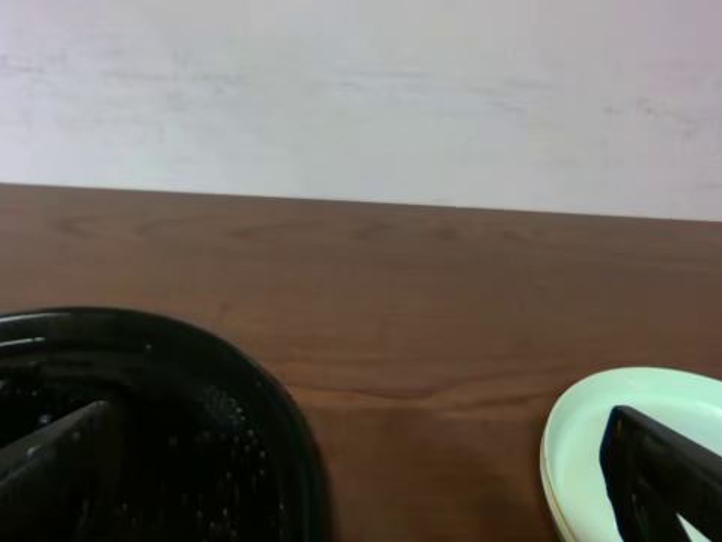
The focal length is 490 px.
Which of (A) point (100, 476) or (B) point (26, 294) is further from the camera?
(B) point (26, 294)

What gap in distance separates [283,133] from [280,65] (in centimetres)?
7.6

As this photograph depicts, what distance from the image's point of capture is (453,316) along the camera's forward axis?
1.391 feet

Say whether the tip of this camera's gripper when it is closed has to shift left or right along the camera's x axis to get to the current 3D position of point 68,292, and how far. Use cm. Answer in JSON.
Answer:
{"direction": "left", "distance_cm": 25.4}

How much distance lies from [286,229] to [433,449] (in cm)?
31.9

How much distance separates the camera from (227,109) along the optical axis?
1.837ft

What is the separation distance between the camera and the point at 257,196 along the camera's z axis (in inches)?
24.44

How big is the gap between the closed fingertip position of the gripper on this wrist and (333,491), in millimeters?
200

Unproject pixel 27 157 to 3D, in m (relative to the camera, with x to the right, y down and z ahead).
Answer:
(-0.410, -0.140, 0.590)

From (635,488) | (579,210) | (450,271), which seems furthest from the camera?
(579,210)

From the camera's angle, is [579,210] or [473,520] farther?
[579,210]

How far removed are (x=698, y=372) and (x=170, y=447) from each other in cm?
38.7

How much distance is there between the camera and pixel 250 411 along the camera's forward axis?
0.31 meters

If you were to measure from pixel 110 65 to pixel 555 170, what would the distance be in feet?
1.76

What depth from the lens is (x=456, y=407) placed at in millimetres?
333

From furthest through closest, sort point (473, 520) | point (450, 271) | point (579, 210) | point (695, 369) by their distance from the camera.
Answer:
1. point (579, 210)
2. point (450, 271)
3. point (695, 369)
4. point (473, 520)

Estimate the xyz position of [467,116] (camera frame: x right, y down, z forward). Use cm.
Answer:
(12.4, -18.1, 57.2)

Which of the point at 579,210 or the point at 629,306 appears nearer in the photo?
the point at 629,306

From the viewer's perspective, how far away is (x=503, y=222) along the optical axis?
0.60 meters

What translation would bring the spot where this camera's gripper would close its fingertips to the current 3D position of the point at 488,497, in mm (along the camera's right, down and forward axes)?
(73, 93, 181)

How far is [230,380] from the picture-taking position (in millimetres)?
325

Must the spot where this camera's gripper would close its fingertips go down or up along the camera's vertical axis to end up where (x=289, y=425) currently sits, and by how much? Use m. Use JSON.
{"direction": "down", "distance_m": 0.058}

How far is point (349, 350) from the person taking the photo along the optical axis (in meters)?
0.38

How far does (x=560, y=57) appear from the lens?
0.54 metres

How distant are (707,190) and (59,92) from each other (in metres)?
0.80

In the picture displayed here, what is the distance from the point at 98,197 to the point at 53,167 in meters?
0.07

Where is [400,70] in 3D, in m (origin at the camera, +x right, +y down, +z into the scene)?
(0.044, -0.224, 0.542)
